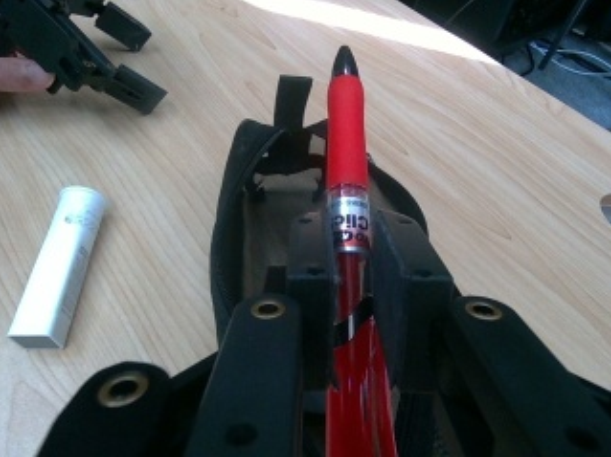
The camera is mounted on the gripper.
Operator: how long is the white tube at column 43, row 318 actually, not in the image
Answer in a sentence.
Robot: A ruler laid along the white tube at column 43, row 318 would read about 9.0 cm.
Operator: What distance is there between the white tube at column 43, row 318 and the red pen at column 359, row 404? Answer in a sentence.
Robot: The vector from the white tube at column 43, row 318 to the red pen at column 359, row 404 has a length of 17.1 cm.
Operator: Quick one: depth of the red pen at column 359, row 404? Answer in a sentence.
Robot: From the viewpoint of this photo, the red pen at column 359, row 404 is 9.4 cm away.
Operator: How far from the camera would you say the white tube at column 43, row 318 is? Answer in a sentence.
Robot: The white tube at column 43, row 318 is at a depth of 19.6 cm.
